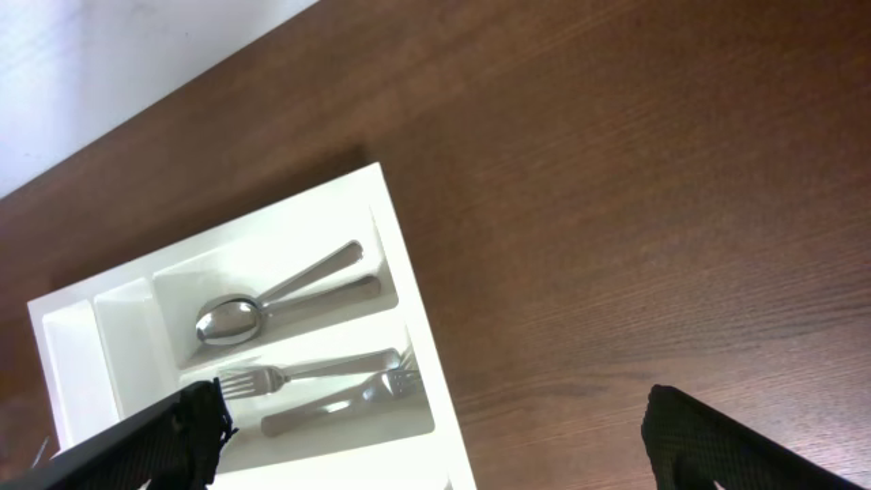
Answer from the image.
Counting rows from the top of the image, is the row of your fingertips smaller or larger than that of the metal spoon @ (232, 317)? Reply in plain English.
The row number is larger for the fingertips.
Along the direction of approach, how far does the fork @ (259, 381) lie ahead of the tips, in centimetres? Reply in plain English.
Along where the gripper points, the separation between its tips and the fork @ (259, 381) is 26.6cm.
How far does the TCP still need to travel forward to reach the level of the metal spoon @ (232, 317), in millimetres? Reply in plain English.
The metal spoon @ (232, 317) lies ahead of the gripper tips, along the gripper axis, by 289mm.
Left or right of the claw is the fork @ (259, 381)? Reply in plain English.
Aligning the TCP with the fork @ (259, 381) requires a shift to the left.
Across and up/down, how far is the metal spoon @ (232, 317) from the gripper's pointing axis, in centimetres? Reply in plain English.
The in-plane displacement from the gripper axis to the metal spoon @ (232, 317) amounts to 19.7cm to the left and 17.4cm down.
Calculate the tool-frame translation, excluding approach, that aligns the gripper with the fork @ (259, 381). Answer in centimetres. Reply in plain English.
The in-plane displacement from the gripper axis to the fork @ (259, 381) amounts to 17.2cm to the left and 23.4cm down.
